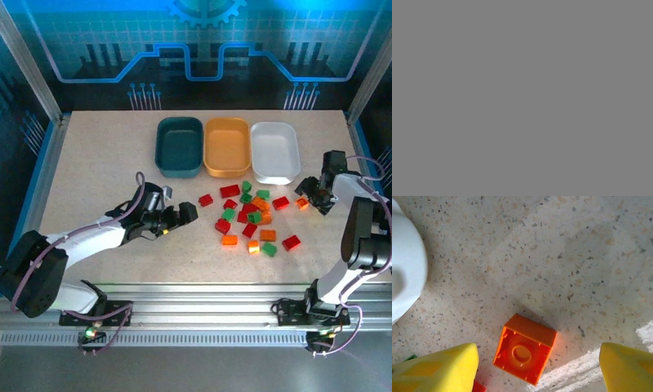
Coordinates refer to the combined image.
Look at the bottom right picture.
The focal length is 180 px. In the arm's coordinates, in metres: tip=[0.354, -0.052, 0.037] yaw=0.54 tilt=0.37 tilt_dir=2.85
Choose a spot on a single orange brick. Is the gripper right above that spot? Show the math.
Single orange brick: at (524, 354)
Where the gripper would land: (542, 341)
Offset right in the picture ≈ -0.012 m
Offset up in the picture ≈ -0.012 m
Picture right, in the arm's axes = (cos(yaw), sin(yaw)) = (cos(0.54), sin(0.54)) = (0.858, 0.514)
Picture up, in the arm's axes = (-sin(yaw), cos(yaw)) = (-0.514, 0.858)
Move = offset right · picture right + offset up · picture up = -0.012 · (0.858, 0.514) + (-0.012) · (-0.514, 0.858) = (-0.004, -0.016) m
New position = tip + move = (0.354, -0.052) + (-0.004, -0.016) = (0.350, -0.068) m
Length of the move = √((-0.004)² + (-0.016)²) = 0.016 m
Lined up (within 0.02 m)? 0.016 < 0.02, so yes
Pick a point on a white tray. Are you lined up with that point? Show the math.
White tray: at (405, 280)
Where the gripper would land: (542, 341)
Offset right in the picture ≈ -0.082 m
Offset up in the picture ≈ 0.036 m
Picture right, in the arm's axes = (cos(yaw), sin(yaw)) = (cos(0.54), sin(0.54)) = (0.858, 0.514)
Picture up, in the arm's axes = (-sin(yaw), cos(yaw)) = (-0.514, 0.858)
Move = offset right · picture right + offset up · picture up = -0.082 · (0.858, 0.514) + 0.036 · (-0.514, 0.858) = (-0.089, -0.011) m
New position = tip + move = (0.354, -0.052) + (-0.089, -0.011) = (0.265, -0.063) m
Length of the move = √((-0.089)² + (-0.011)²) = 0.090 m
Lined up (within 0.02 m)? 0.090 ≥ 0.02, so no
